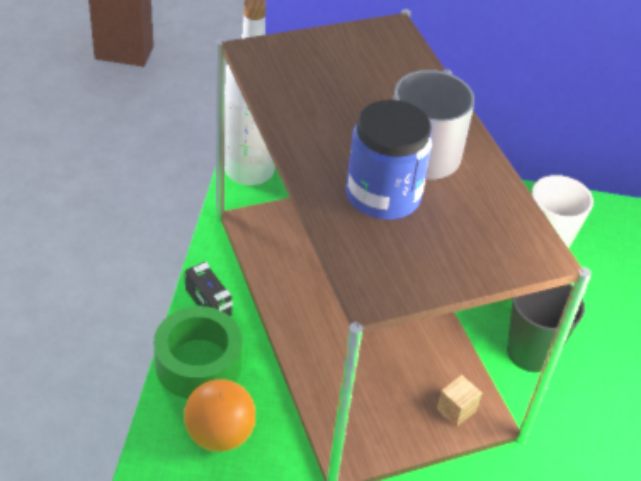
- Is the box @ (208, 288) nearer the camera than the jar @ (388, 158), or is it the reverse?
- the jar
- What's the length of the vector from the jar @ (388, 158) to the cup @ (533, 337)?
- 0.39m
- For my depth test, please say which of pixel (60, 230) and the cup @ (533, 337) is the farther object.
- pixel (60, 230)
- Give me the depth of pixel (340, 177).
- 1.15m
